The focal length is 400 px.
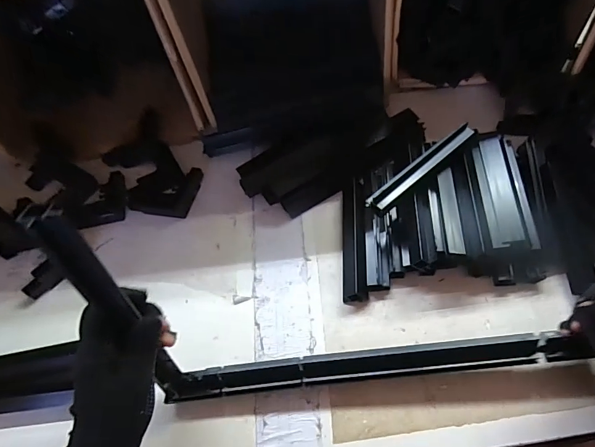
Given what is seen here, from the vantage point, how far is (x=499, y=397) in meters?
0.380

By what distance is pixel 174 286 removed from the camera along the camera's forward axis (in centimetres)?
51.1

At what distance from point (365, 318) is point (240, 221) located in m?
0.218

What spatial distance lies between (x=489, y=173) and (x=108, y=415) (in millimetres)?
477

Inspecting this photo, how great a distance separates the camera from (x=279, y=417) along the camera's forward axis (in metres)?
0.406

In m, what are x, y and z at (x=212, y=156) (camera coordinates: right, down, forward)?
(-0.118, -0.095, 0.623)

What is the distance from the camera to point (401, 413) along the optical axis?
15.00 inches

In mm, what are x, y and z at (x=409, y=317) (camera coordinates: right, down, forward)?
(133, 110, 444)

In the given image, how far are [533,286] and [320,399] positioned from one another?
0.944ft

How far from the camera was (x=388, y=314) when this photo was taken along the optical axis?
450mm

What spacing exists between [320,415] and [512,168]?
1.247 feet

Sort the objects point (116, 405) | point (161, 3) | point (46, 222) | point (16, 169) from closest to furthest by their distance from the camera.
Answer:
point (46, 222), point (116, 405), point (161, 3), point (16, 169)

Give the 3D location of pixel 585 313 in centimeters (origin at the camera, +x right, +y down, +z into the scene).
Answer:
(26.5, 8.2, 32.2)

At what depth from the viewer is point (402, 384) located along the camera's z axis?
39.7 cm

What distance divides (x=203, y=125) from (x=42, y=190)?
243mm

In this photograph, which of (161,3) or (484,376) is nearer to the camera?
(484,376)

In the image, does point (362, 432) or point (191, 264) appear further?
point (191, 264)

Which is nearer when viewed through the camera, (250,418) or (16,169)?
(250,418)

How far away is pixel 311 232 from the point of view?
0.531m

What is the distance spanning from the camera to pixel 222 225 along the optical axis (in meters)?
0.555

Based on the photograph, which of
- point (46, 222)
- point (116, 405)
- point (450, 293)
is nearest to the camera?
point (46, 222)

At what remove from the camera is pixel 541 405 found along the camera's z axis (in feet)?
1.191

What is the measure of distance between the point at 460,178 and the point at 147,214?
0.419 metres
